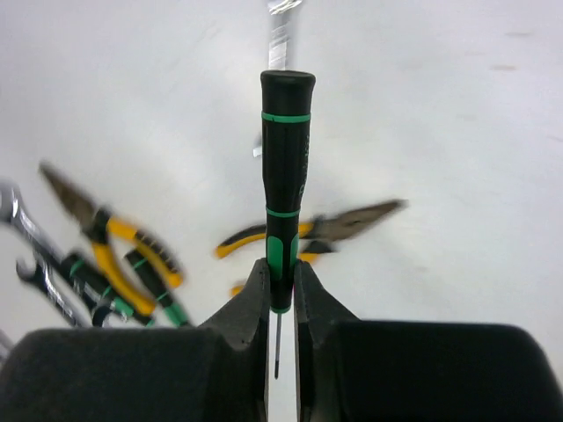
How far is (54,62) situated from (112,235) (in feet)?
0.55

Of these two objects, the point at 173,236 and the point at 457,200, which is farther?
the point at 173,236

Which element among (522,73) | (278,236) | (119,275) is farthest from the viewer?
(119,275)

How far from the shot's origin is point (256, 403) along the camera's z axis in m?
0.07

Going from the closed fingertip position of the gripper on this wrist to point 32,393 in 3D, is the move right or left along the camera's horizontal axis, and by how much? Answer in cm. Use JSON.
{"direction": "left", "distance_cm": 2.1}

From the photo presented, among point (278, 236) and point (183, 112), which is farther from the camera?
point (183, 112)

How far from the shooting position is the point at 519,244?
288 millimetres

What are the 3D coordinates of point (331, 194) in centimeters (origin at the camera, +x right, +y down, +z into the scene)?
(3.9, -1.6, 30.0)

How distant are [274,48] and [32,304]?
33.3 centimetres

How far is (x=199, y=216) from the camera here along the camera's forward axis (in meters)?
0.31

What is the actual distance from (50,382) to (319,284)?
86mm

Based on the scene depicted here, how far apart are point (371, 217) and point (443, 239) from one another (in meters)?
0.06

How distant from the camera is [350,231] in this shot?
29.6 cm

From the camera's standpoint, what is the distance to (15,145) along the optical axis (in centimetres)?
32.5

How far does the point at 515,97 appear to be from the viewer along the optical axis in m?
0.28

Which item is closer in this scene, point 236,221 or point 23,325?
point 236,221

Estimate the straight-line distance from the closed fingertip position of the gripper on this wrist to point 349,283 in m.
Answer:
0.17

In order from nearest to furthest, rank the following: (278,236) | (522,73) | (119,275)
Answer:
(278,236) < (522,73) < (119,275)

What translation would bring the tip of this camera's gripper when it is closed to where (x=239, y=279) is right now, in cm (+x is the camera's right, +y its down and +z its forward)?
(-4.0, 3.6, 16.4)

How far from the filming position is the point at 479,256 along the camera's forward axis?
0.29 metres

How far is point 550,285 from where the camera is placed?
0.29 meters

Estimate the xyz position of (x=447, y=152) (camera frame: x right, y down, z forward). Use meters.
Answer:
(0.135, -0.051, 0.288)

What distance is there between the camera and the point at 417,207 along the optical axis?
29.4 cm

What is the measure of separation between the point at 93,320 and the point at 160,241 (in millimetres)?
102

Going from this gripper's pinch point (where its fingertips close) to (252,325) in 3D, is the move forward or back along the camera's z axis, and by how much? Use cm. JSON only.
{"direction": "back", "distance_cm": 7.1}

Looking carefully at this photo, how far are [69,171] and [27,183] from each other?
0.04m

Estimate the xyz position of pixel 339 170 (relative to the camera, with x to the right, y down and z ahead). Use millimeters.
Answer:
(46, -36, 298)
